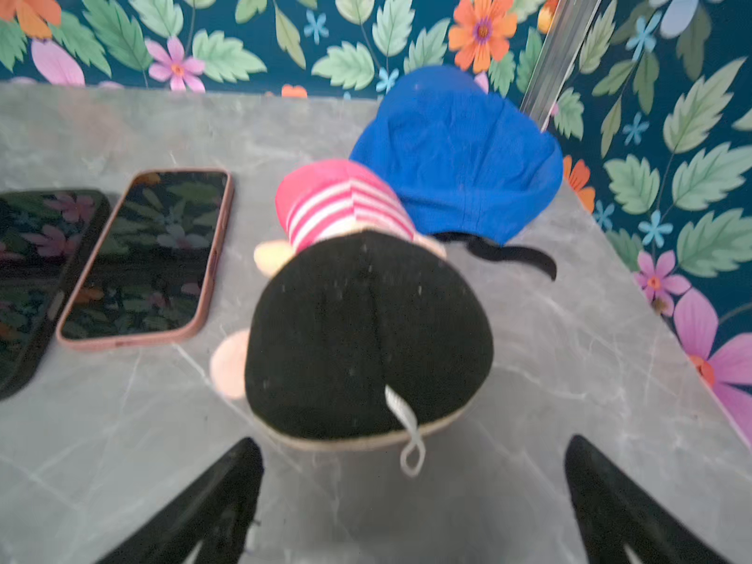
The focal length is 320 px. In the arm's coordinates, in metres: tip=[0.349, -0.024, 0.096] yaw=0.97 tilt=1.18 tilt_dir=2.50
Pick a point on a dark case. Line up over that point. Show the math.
Dark case: at (52, 304)
Spot straight below the gripper: (387, 500)
Offset right in the picture ≈ -0.206 m
Offset up in the picture ≈ 0.088 m
Picture right, in the arm's axes = (cos(yaw), sin(yaw)) = (cos(0.97), sin(0.97)) = (0.565, 0.825)
Picture up, in the arm's axes = (-sin(yaw), cos(yaw)) = (-0.825, 0.565)
Move = offset right · picture right + offset up · picture up = -0.206 · (0.565, 0.825) + 0.088 · (-0.825, 0.565) = (-0.189, -0.120) m
Target = tip + move = (0.349, -0.024) + (-0.189, -0.120) = (0.160, -0.144) m
Length of the move = √((-0.189)² + (-0.120)²) = 0.224 m
Lined up already (within 0.02 m)? 0.224 ≥ 0.02, so no
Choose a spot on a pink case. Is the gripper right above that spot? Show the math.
Pink case: at (216, 245)
Spot straight below the gripper: (387, 500)
Offset right in the picture ≈ -0.131 m
Offset up in the picture ≈ 0.144 m
Picture right, in the arm's axes = (cos(yaw), sin(yaw)) = (cos(0.97), sin(0.97)) = (0.565, 0.825)
Picture up, in the arm's axes = (-sin(yaw), cos(yaw)) = (-0.825, 0.565)
Move = offset right · picture right + offset up · picture up = -0.131 · (0.565, 0.825) + 0.144 · (-0.825, 0.565) = (-0.193, -0.027) m
Target = tip + move = (0.349, -0.024) + (-0.193, -0.027) = (0.156, -0.051) m
Length of the move = √((-0.193)² + (-0.027)²) = 0.195 m
Lined up (within 0.02 m)? 0.195 ≥ 0.02, so no
